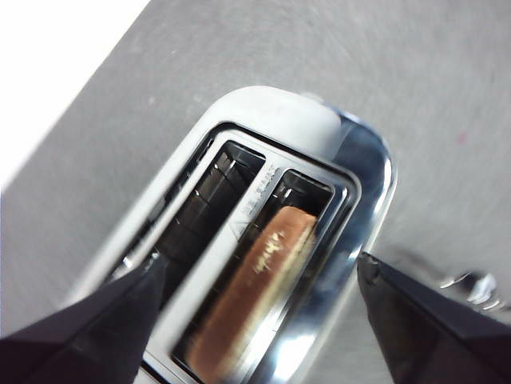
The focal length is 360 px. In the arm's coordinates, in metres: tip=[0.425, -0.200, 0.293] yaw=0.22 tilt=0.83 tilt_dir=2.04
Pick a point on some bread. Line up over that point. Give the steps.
Bread: at (259, 287)
Spot straight below the gripper: (302, 302)
Gap right in the image ≈ -0.013 m
Gap up in the image ≈ 0.001 m
Image right, in the arm's axes = (cos(yaw), sin(yaw)) = (cos(0.22), sin(0.22)) = (0.976, 0.218)
Image up, in the arm's axes = (-sin(yaw), cos(yaw)) = (-0.218, 0.976)
Move = gap right * image right + gap up * image up = -0.013 * (0.976, 0.218) + 0.001 * (-0.218, 0.976) = (-0.013, -0.002) m
Target = tip + move = (0.425, -0.200) + (-0.013, -0.002) = (0.412, -0.202) m
Length of the move = sqrt((-0.013)^2 + (-0.002)^2) = 0.013 m
Lined up before moving (within 0.02 m)? 0.013 < 0.02, so yes
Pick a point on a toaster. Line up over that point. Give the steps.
Toaster: at (280, 120)
Spot straight below the gripper: (302, 302)
Gap right in the image ≈ -0.009 m
Gap up in the image ≈ 0.130 m
Image right, in the arm's axes = (cos(yaw), sin(yaw)) = (cos(0.22), sin(0.22)) = (0.976, 0.218)
Image up, in the arm's axes = (-sin(yaw), cos(yaw)) = (-0.218, 0.976)
Move = gap right * image right + gap up * image up = -0.009 * (0.976, 0.218) + 0.130 * (-0.218, 0.976) = (-0.037, 0.125) m
Target = tip + move = (0.425, -0.200) + (-0.037, 0.125) = (0.388, -0.075) m
Length of the move = sqrt((-0.037)^2 + 0.125^2) = 0.130 m
Lined up before moving (within 0.02 m)? 0.130 >= 0.02, so no
